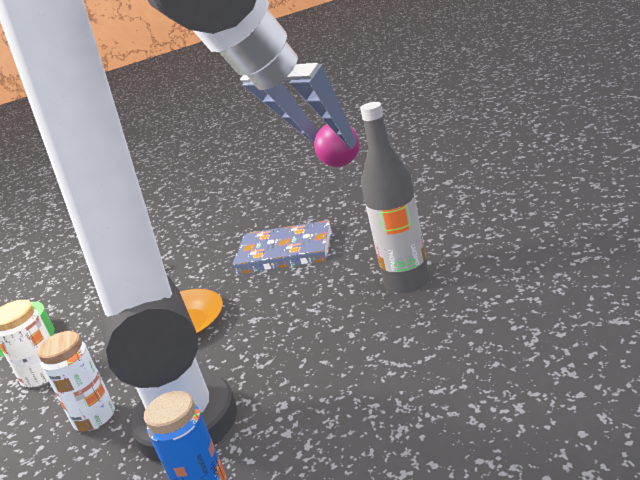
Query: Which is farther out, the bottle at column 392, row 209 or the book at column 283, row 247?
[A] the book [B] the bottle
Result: A
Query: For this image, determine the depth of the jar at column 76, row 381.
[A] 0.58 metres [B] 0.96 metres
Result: B
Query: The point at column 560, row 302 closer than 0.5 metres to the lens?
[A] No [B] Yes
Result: A
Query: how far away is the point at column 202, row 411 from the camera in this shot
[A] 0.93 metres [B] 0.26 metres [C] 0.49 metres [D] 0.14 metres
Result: A
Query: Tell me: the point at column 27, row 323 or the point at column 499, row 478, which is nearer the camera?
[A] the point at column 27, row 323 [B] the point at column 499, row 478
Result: B
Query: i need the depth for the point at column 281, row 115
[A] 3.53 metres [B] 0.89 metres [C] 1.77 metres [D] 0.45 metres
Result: B
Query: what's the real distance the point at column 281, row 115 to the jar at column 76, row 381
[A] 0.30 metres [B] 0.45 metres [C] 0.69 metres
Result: B
